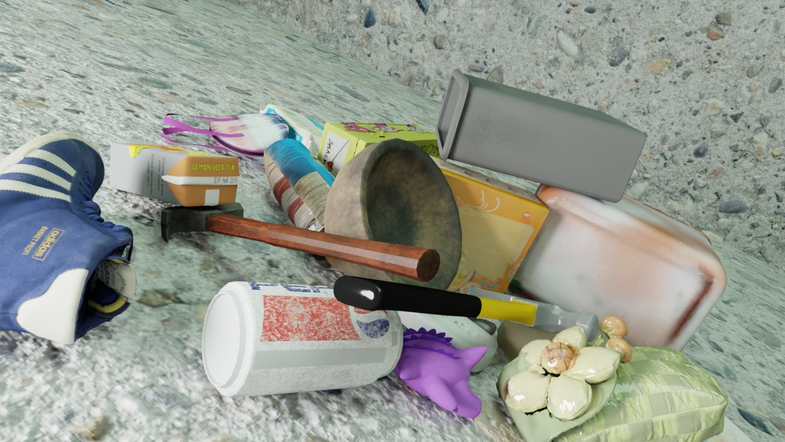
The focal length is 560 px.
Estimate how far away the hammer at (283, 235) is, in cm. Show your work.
Edges: (161, 216), (439, 260)
Actual size parallel to the image plane ≈ 24.8 cm
Size in the image = √((439 - 161)² + (260 - 216)²) = 281 px
Distance = focal length · actual size / size in the image = 560 · 24.8 / 281 = 49.4 cm
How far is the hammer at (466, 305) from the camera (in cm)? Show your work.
Edges: (334, 287), (598, 323)
Actual size parallel to the image plane ≈ 23.1 cm
Size in the image = √((598 - 334)² + (323 - 287)²) = 266 px
Distance = focal length · actual size / size in the image = 560 · 23.1 / 266 = 48.6 cm
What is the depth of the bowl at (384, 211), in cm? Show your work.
Edges: (395, 139), (395, 282)
Actual size parallel to the image plane ≈ 14.5 cm
Size in the image = 282 - 139 = 143 px
Distance = focal length · actual size / size in the image = 560 · 14.5 / 143 = 56.8 cm
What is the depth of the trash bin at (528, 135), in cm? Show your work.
Edges: (441, 111), (634, 167)
Actual size parallel to the image plane ≈ 26.2 cm
Size in the image = √((634 - 441)² + (167 - 111)²) = 201 px
Distance = focal length · actual size / size in the image = 560 · 26.2 / 201 = 73.0 cm
